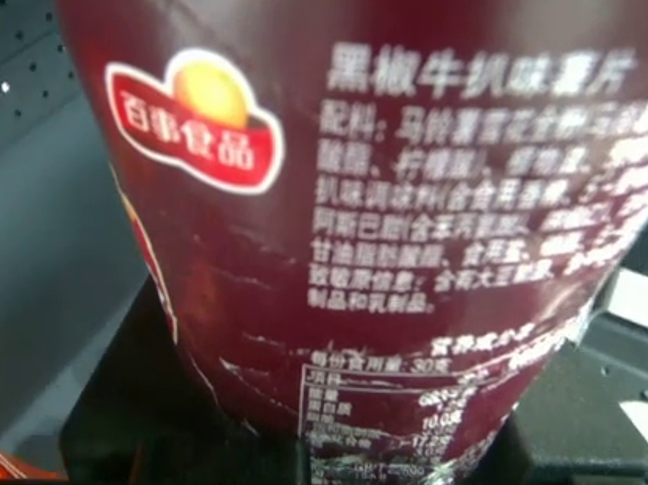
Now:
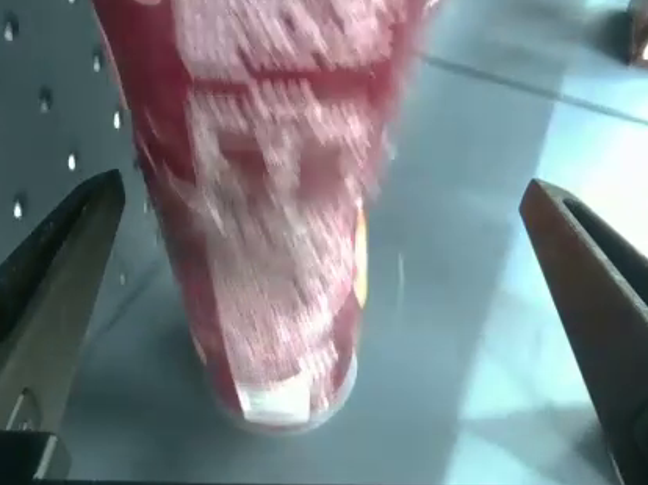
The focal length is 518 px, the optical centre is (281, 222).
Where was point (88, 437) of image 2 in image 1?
[65, 139]
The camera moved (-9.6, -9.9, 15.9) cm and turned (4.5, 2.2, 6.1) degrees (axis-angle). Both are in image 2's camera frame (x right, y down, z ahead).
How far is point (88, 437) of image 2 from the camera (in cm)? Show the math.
In image 1: (65, 139)
Lens distortion: small
With the camera's turn undone = (65, 139) rotated by (-4.5, -2.2, -6.1) degrees = (38, 204)
Shift in y = 204 - 437 = -233 px
Pixels from centre = 204 - 222 = -18 px
Depth = (focal length * move down - pixels from centre * move ahead) / shift = (518 * (-9.9) - (-18) * 15.9) / (-233) = (-5128.2 - (-286.2)) / (-233) = -4842 / (-233) = 20.8 cm
